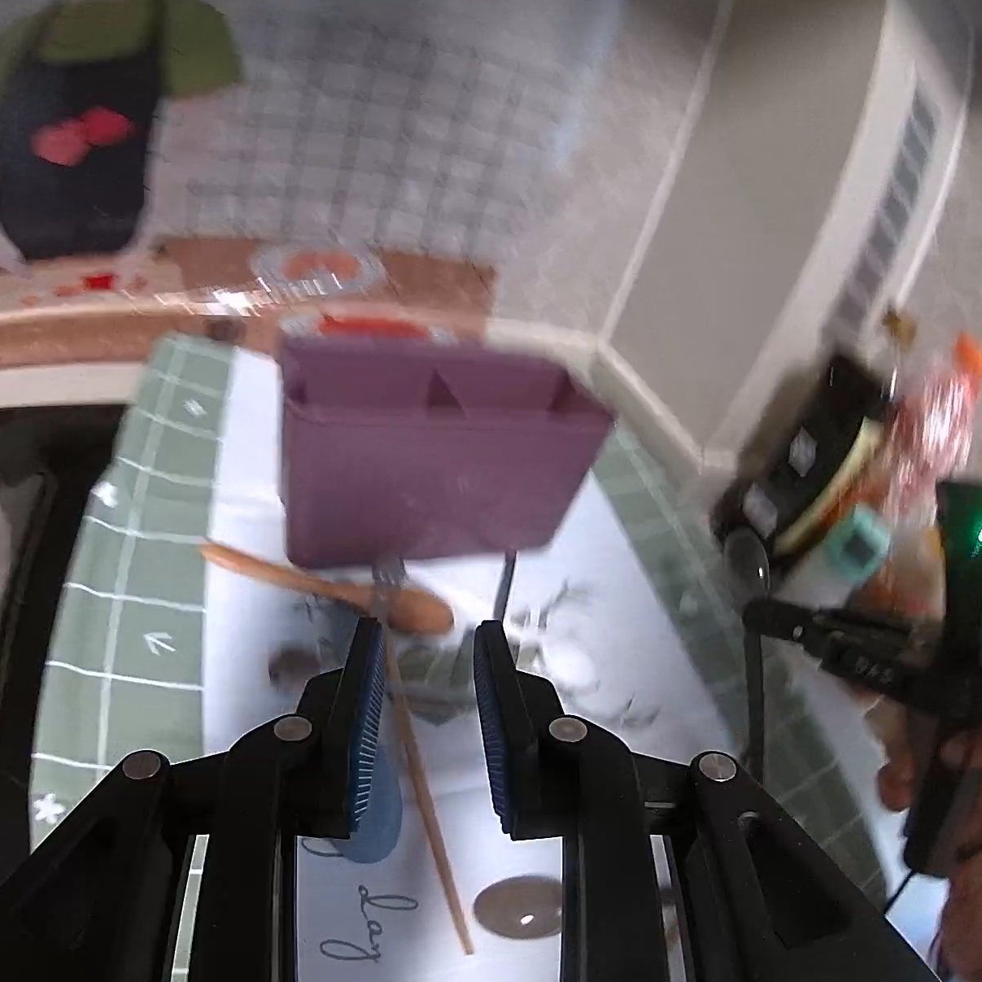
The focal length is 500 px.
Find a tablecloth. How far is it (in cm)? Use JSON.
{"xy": [595, 537], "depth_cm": 36.6}
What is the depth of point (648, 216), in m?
0.418
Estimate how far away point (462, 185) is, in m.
0.371
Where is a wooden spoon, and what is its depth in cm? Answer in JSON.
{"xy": [342, 590], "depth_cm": 28.2}
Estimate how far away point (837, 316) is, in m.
0.305
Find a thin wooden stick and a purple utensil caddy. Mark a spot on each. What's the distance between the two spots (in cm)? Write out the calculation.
Thin wooden stick: pixel (429, 816), depth ~ 19.8 cm
Purple utensil caddy: pixel (424, 471), depth ~ 25.2 cm
Offset across the image ~ 16.0 cm
Depth offset = 25.2 - 19.8 = 5.4 cm
Straight-line distance = sqrt(offset across the image**2 + depth offset**2) = sqrt(16.0**2 + 5.4**2) = 16.9 cm
